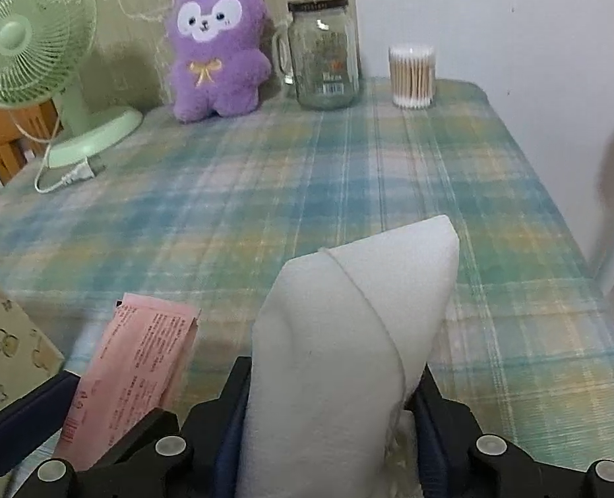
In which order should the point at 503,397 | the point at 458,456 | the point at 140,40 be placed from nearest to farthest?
1. the point at 458,456
2. the point at 503,397
3. the point at 140,40

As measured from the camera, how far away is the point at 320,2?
39.5cm

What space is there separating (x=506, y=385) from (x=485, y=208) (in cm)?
15.6

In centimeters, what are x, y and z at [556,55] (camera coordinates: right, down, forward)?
(37.2, -30.0, 47.9)

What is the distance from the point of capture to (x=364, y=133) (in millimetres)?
416

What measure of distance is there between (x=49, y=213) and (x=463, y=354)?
1.441 feet

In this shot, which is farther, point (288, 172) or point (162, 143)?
point (162, 143)

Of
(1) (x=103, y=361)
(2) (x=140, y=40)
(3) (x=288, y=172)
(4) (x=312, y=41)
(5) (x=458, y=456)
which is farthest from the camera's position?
(2) (x=140, y=40)

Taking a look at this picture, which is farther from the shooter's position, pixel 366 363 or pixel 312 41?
pixel 312 41

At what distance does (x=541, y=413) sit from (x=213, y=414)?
16.2 centimetres

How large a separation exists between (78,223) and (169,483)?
36.9 centimetres

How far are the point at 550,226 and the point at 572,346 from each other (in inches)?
4.46

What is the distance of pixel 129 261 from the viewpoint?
304 millimetres

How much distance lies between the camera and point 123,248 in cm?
31.9

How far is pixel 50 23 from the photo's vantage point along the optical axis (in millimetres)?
358

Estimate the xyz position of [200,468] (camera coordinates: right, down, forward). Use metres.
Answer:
(-0.022, 0.044, 0.071)

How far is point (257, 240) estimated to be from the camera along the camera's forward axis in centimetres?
29.9

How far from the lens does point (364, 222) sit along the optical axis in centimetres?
29.7

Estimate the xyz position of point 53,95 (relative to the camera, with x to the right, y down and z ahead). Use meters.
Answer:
(-0.340, -0.208, 0.439)

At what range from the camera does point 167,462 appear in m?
0.070

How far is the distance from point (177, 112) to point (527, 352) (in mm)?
503

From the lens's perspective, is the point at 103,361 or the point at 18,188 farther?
the point at 18,188

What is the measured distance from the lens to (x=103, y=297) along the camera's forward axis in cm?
27.6
